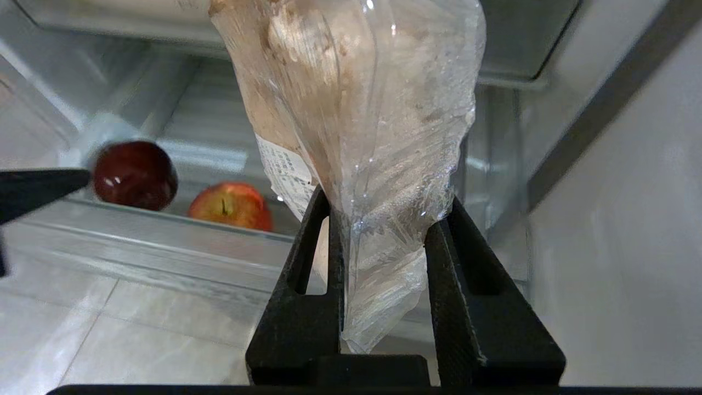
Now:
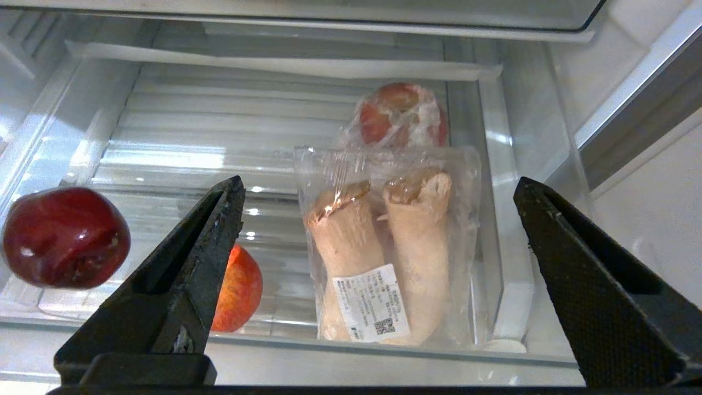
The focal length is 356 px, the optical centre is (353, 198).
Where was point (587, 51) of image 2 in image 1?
[545, 95]
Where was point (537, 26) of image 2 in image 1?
[510, 71]
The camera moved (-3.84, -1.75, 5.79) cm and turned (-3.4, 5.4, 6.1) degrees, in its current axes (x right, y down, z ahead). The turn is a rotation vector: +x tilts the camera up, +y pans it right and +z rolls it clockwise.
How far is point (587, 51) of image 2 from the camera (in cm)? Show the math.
In image 1: (545, 95)
Lens distortion: small
Corrected for the turn = (545, 95) rotated by (3.4, -5.4, -6.1) degrees = (494, 59)
Shift in x = 494 - 587 = -93 px
Pixels from centre = 494 - 353 = 141 px
Depth = (focal length × move right - pixels from centre × move ahead) / shift = (356 × (-3.84) - 141 × 5.79) / (-93) = (-1367.04 - 816.39) / (-93) = -2183.43 / (-93) = 23.5 cm
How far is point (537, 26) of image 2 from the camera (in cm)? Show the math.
In image 1: (510, 71)
Lens distortion: small
Corrected for the turn = (510, 71) rotated by (3.4, -5.4, -6.1) degrees = (460, 37)
Shift in x = 460 - 537 = -77 px
Pixels from centre = 460 - 353 = 107 px
Depth = (focal length × move right - pixels from centre × move ahead) / shift = (356 × (-3.84) - 107 × 5.79) / (-77) = (-1367.04 - 619.53) / (-77) = -1986.57 / (-77) = 25.8 cm
